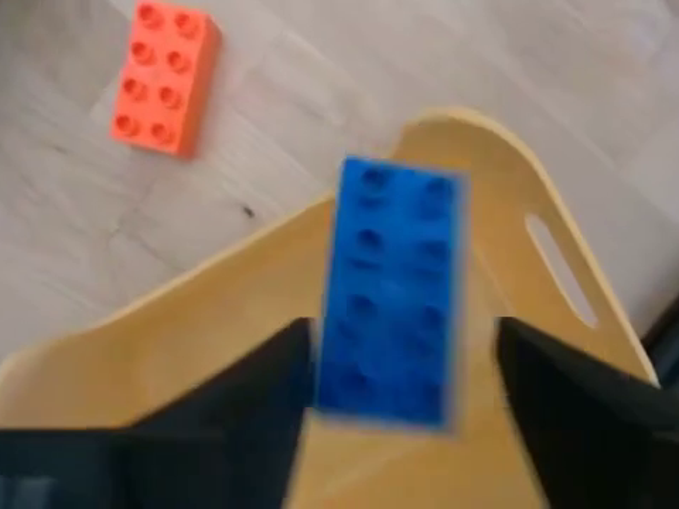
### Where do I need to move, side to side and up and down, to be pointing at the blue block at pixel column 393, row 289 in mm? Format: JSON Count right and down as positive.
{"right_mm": -3, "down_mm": -13}

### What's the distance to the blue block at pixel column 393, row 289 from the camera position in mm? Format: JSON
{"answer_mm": 102}

